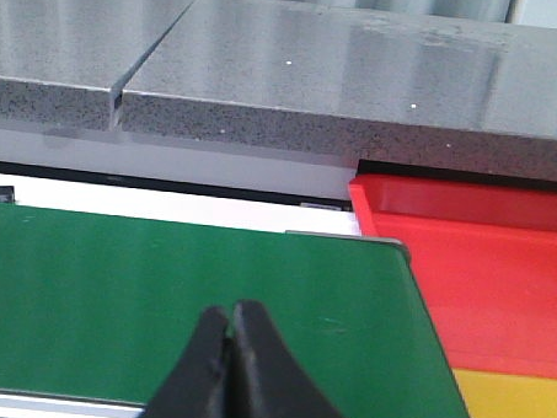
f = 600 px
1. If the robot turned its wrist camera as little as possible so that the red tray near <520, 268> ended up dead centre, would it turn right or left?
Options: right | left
right
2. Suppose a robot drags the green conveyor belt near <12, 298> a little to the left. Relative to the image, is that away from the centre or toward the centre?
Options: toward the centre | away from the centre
away from the centre
